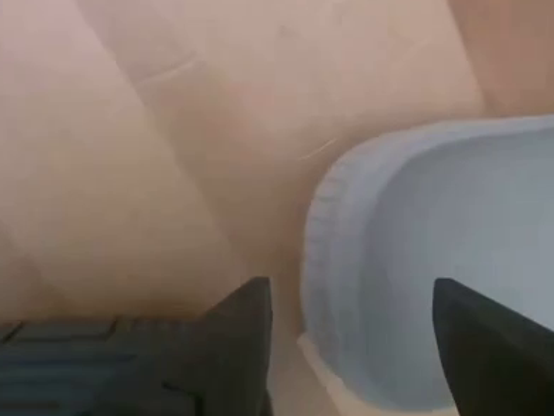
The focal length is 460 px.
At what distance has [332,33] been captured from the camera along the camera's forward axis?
13.2 centimetres

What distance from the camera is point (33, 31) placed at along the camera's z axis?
117 mm

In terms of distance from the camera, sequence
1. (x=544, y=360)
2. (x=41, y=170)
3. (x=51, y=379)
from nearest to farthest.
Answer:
(x=544, y=360) → (x=51, y=379) → (x=41, y=170)

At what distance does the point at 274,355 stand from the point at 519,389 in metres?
0.09

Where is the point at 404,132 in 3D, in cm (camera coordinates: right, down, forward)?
(3.6, -2.1, 12.6)

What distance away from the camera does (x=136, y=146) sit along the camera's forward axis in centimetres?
12.6

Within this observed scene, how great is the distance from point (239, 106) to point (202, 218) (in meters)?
0.03

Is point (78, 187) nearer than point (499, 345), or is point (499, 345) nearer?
point (499, 345)

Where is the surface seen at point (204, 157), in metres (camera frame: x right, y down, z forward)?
(-0.020, -0.014, 0.131)

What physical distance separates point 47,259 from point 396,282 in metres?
0.10

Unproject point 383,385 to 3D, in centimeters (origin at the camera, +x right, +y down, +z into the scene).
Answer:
(3.0, 5.0, 12.6)

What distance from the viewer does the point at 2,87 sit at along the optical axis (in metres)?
0.12

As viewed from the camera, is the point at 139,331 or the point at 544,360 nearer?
the point at 544,360

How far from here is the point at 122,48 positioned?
0.399 feet

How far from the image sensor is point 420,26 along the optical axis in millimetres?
137

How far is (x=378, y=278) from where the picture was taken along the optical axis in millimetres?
130

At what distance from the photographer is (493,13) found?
141 mm

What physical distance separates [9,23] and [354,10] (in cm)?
8.8

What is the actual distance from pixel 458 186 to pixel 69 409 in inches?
4.76

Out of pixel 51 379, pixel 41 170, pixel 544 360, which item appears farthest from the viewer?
pixel 41 170

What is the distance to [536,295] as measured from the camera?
0.14 metres

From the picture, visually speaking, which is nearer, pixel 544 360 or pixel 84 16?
pixel 544 360

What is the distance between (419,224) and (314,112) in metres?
0.04
